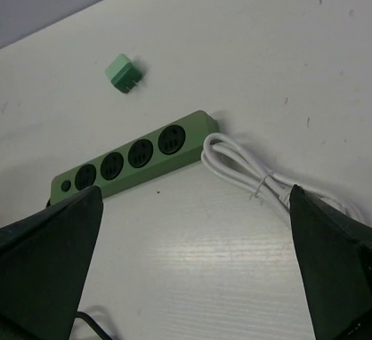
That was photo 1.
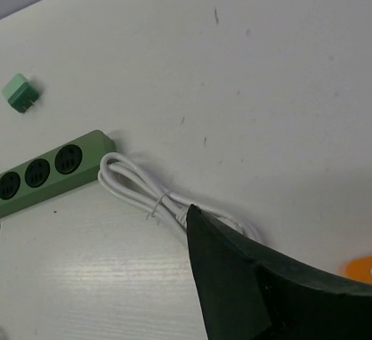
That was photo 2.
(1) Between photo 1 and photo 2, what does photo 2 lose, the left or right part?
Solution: left
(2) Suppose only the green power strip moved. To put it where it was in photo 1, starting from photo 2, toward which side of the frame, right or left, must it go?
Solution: right
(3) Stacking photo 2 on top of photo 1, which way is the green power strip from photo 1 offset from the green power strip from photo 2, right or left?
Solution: right
